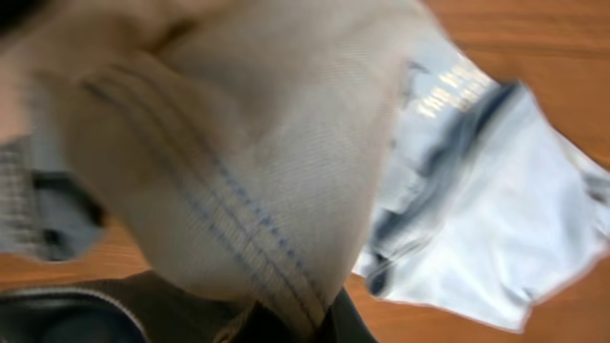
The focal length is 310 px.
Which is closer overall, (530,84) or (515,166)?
(530,84)

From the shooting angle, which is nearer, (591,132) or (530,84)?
(530,84)

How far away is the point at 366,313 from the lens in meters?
0.31

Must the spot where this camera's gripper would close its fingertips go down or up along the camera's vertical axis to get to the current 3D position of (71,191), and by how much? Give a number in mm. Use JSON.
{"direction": "up", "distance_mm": 22}

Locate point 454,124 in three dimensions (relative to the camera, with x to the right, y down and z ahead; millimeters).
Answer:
(115, -38, 241)

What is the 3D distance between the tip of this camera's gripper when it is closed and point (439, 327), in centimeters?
32.4

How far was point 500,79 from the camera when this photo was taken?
0.22 metres

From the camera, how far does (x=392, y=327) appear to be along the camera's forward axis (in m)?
0.33

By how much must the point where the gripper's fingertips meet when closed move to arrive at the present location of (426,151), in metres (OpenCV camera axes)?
(0.098, -0.051, 0.153)

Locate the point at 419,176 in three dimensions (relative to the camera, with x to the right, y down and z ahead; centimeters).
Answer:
(9.3, 0.4, 25.4)

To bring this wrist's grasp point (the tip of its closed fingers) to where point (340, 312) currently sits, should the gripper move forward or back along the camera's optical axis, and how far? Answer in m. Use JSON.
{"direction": "back", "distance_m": 0.030}

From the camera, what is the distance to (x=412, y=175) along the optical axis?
25.2 centimetres

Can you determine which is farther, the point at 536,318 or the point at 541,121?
the point at 536,318

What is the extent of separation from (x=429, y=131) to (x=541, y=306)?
11.43 inches

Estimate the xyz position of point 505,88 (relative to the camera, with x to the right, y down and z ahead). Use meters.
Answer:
(0.148, -0.063, 0.227)

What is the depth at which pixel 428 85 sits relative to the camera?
0.23 meters

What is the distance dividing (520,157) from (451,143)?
7.1 cm

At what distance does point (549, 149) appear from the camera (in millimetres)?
260

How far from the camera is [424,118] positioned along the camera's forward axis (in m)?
0.24

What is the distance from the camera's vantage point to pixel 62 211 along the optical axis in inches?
7.25

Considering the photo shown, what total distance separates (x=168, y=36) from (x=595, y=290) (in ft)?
1.69

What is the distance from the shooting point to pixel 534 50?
21.9 cm

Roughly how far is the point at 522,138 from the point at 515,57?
0.07m

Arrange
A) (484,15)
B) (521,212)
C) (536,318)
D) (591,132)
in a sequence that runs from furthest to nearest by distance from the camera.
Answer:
(536,318)
(521,212)
(591,132)
(484,15)

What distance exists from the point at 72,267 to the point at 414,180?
10.66 inches

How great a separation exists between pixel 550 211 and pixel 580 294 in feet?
0.51

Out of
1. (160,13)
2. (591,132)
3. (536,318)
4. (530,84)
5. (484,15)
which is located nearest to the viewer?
(160,13)
